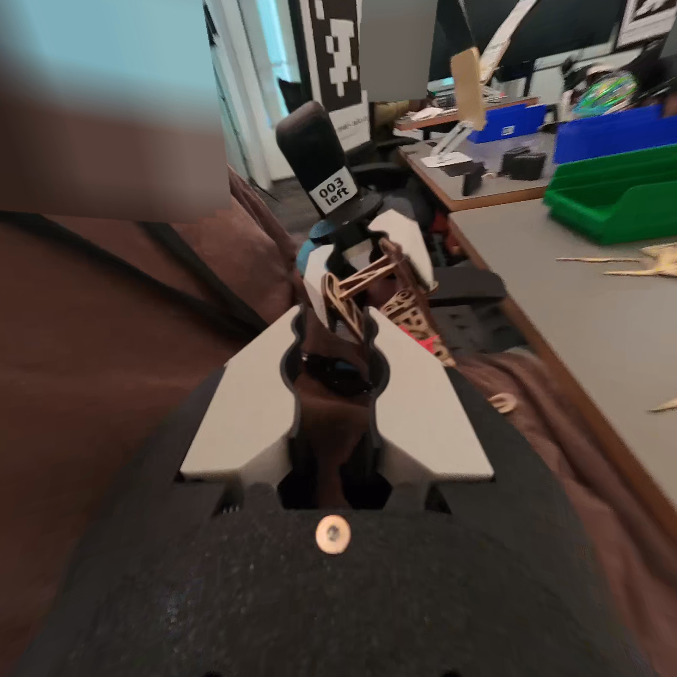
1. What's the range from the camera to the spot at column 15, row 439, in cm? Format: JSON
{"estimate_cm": 9.3}
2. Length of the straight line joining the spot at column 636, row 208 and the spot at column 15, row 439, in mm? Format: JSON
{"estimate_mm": 773}
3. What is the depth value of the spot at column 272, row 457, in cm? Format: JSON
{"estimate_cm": 6.8}
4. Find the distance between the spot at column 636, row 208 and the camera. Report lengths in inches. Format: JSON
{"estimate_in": 19.1}
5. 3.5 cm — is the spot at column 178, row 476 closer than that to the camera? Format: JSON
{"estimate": false}
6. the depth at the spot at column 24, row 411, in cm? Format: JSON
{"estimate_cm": 9.7}
